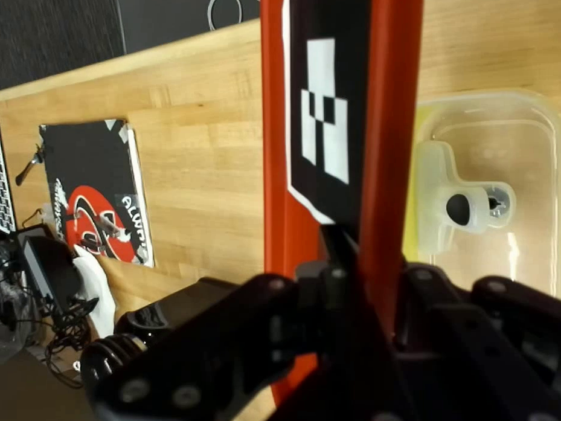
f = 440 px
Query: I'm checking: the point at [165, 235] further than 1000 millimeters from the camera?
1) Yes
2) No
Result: 2
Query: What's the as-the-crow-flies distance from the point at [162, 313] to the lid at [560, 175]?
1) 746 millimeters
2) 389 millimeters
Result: 2
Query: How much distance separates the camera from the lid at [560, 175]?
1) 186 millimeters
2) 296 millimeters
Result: 2
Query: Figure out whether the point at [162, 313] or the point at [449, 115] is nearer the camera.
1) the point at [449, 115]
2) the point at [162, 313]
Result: 1
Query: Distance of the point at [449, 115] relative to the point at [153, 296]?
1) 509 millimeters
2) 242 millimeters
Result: 1
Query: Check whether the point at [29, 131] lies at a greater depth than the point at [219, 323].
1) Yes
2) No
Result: 1
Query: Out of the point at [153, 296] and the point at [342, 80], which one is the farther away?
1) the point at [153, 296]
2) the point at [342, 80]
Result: 1
